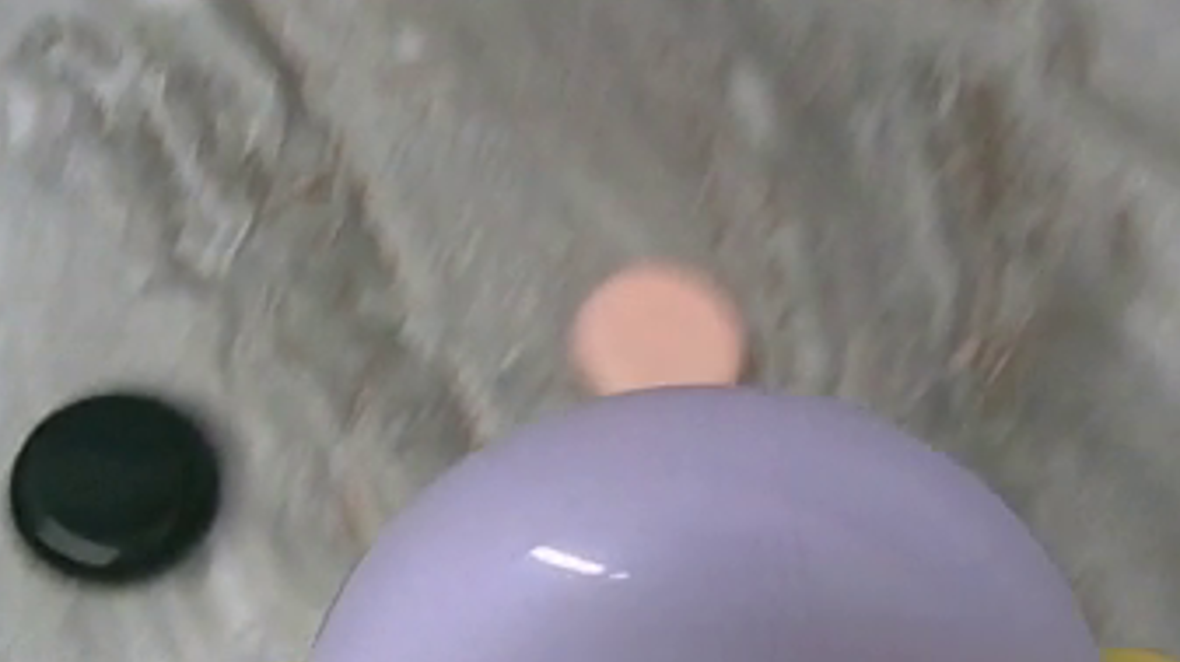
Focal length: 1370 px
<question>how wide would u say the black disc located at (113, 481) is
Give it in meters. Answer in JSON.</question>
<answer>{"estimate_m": 0.047}</answer>
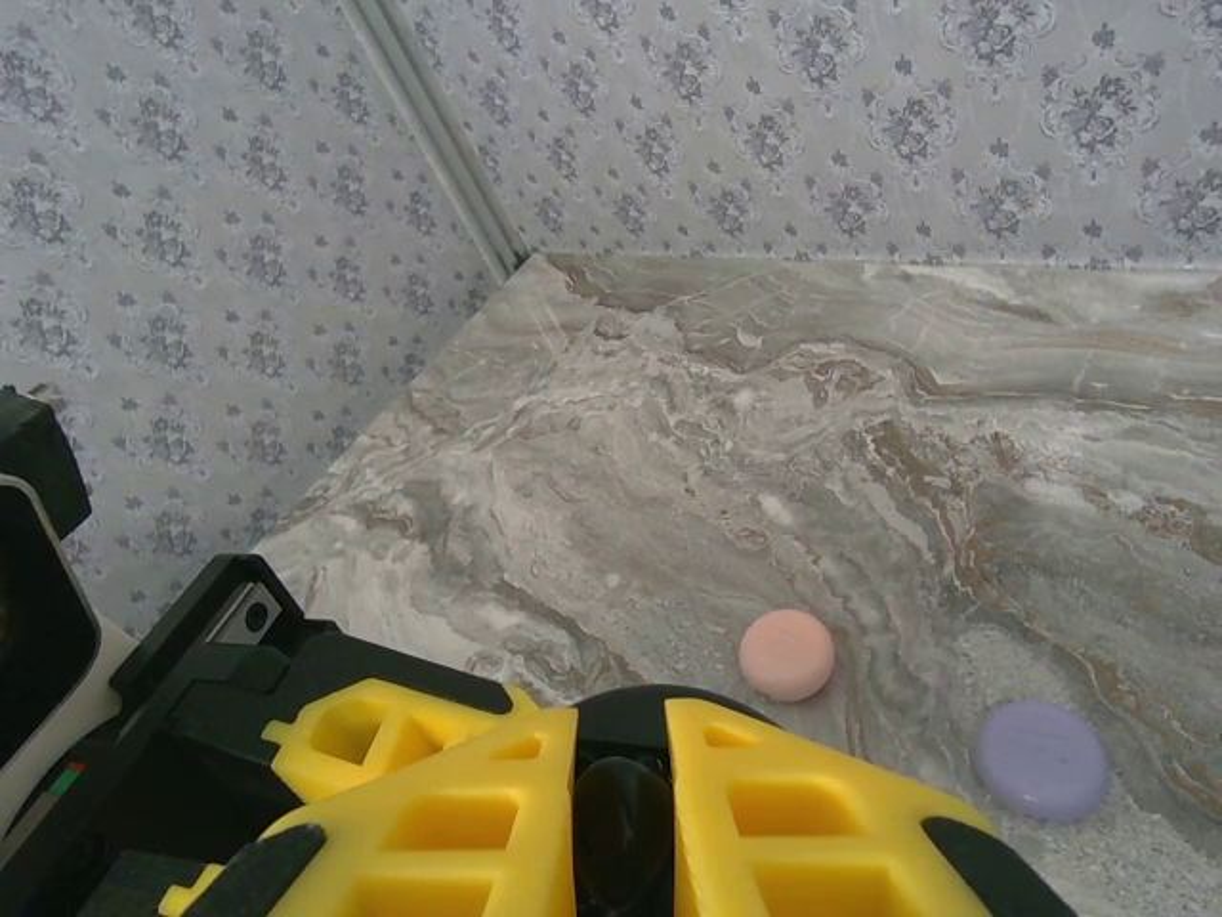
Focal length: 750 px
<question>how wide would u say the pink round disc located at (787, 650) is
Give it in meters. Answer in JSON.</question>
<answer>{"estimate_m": 0.048}</answer>
